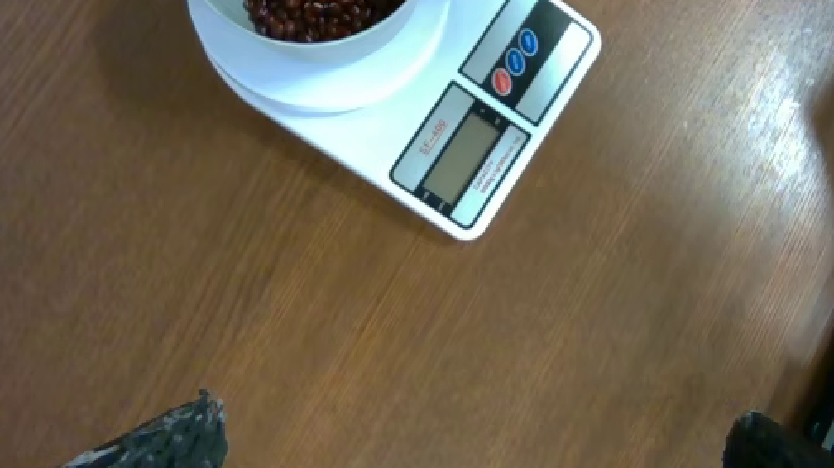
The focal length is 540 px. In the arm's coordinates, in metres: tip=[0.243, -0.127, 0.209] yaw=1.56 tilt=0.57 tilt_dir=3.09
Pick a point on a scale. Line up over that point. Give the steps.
Scale: pixel (429, 114)
Spot straight below the gripper: (471, 349)
Gap right in the image ≈ -0.025 m
Gap up in the image ≈ 0.133 m
Image right, in the arm's axes = (cos(yaw), sin(yaw)) = (cos(1.56), sin(1.56)) = (0.011, 1.000)
Image up, in the arm's axes = (-sin(yaw), cos(yaw)) = (-1.000, 0.011)
Move = gap right × image right + gap up × image up = -0.025 × (0.011, 1.000) + 0.133 × (-1.000, 0.011) = (-0.133, -0.024) m
Goal = tip + move = (0.243, -0.127) + (-0.133, -0.024) = (0.110, -0.151) m
Distance to move = √((-0.133)² + (-0.024)²) = 0.135 m
Lined up to begin with (within 0.02 m)? 0.135 ≥ 0.02, so no
